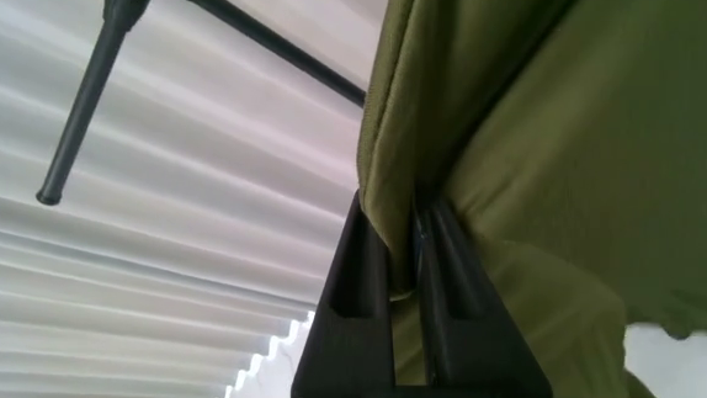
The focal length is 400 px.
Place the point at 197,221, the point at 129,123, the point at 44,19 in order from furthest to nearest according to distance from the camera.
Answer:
the point at 197,221 → the point at 129,123 → the point at 44,19

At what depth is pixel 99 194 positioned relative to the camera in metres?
1.255

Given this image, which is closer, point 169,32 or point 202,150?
point 169,32

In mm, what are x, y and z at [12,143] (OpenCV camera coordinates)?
(-937, -153, 1098)

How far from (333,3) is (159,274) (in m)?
1.170

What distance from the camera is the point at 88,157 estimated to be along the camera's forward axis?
1161 millimetres

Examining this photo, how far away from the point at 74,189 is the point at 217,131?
0.471 metres

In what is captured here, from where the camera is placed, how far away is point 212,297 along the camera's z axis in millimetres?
1700

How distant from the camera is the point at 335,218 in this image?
61.84 inches

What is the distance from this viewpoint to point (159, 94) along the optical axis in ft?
3.625

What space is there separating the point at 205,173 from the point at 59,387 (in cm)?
147.6

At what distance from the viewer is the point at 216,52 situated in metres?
1.069

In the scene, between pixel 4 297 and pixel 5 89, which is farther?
pixel 4 297

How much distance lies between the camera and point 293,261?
5.506 ft

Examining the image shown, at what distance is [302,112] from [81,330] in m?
1.336

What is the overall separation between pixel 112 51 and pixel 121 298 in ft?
4.705

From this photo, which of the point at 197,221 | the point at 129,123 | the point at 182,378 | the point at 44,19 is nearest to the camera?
the point at 44,19

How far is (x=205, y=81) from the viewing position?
1.113 metres

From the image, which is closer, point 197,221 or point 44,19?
point 44,19

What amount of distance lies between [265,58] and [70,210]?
798mm

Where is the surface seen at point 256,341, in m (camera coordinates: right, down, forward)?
(-0.491, 0.728, 2.014)

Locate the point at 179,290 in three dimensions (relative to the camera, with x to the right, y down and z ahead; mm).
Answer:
(-711, 373, 1621)

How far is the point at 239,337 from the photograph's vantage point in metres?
1.951
